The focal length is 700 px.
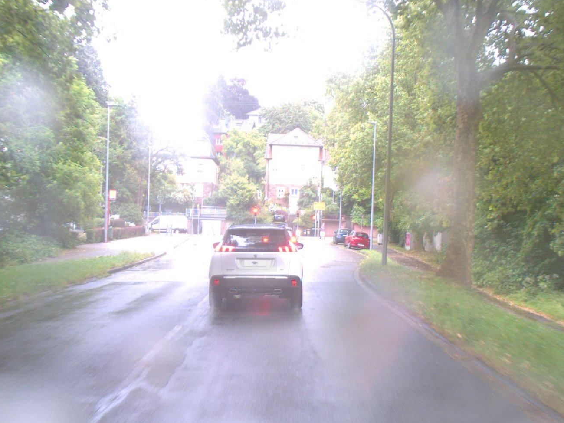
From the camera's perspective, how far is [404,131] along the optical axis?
166 feet

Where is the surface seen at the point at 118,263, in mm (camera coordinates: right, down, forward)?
(-5480, 1692, 23740)

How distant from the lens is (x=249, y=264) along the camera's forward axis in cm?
1238

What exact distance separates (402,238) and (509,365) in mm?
63299

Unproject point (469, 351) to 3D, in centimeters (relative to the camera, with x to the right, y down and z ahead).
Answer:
(231, 164, 853)

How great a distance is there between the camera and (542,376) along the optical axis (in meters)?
6.66

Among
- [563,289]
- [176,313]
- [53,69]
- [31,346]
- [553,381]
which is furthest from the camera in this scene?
[563,289]

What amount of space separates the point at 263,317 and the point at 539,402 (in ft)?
22.1

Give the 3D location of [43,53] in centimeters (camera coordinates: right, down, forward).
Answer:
(-595, -376, 1776)

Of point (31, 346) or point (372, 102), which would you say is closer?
point (31, 346)

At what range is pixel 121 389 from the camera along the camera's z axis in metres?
6.51

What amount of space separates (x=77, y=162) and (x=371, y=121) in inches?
874

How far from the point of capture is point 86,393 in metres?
6.38

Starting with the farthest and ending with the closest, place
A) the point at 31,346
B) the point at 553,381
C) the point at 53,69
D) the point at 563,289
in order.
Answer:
the point at 563,289 > the point at 53,69 > the point at 31,346 > the point at 553,381

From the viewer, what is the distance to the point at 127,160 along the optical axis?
74.2 metres

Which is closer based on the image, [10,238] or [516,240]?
[10,238]

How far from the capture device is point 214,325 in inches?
486

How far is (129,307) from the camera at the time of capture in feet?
42.8

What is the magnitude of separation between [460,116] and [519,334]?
35.8ft

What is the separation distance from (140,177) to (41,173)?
139 feet

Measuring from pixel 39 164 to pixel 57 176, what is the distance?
10.9ft

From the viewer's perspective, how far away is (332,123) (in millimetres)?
72958

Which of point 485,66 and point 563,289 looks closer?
point 485,66
